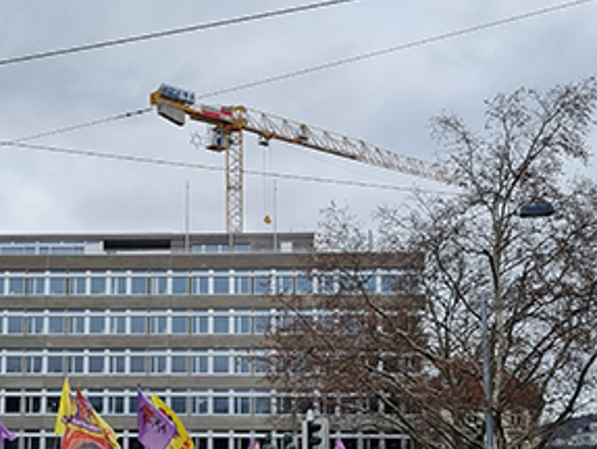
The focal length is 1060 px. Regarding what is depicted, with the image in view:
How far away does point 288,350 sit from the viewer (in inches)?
1691

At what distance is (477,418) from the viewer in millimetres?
41707

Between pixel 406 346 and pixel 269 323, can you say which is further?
pixel 269 323

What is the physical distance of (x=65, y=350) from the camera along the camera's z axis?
6769 cm

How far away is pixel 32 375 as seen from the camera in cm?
6706

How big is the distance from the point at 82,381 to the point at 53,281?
7238 millimetres

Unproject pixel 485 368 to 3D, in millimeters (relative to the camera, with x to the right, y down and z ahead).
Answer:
(5608, 4382, 32238)

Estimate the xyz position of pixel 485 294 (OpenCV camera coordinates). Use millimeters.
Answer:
(6789, 2598, 39401)

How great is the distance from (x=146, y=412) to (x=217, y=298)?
150 ft

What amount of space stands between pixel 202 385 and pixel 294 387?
24.5 metres

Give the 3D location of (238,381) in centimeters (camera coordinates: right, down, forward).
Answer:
(-386, 1007, 6724)

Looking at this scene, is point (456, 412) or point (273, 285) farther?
point (273, 285)

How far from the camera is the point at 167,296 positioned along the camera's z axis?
228 ft

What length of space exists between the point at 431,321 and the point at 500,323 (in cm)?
355

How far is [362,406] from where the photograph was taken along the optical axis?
1872 inches

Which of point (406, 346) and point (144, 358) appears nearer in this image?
point (406, 346)

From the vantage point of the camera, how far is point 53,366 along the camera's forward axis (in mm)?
67431

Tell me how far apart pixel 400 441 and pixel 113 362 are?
63.7ft

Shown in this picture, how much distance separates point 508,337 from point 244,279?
112ft

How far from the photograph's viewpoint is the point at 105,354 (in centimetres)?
6784

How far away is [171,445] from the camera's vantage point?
24147 millimetres
